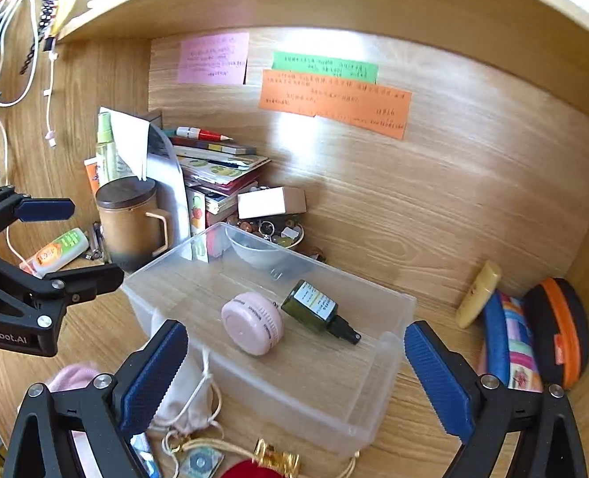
- Which one is closer up, the spot at 252,299 or the spot at 288,277?
- The spot at 252,299, I think.
- How far is the spot at 407,437 from me, looking through this camera? (in centimeters)
- It's about 19.5 centimetres away.
- At what distance from the camera does the spot at 400,421 appear? (in centimeters)
- I'd estimate 21.2 centimetres.
- distance from the spot at 375,427 to the spot at 205,295? (in centimeters)
- roughly 25.8 centimetres
- Judge whether the spot at 205,295 lies more than 20 centimetres away from the camera. Reply YES or NO.
- YES
- Kindly provide the distance between the spot at 400,421 and the spot at 252,299. (in centimeters)
- They're about 19.4 centimetres apart.
- Can you tell if the spot at 384,88 is closer to the camera than the spot at 375,427? Reply YES or NO.
- NO
- Say how far the spot at 288,277 is from the spot at 407,437. (in centimeters)
- Just about 22.7 centimetres.
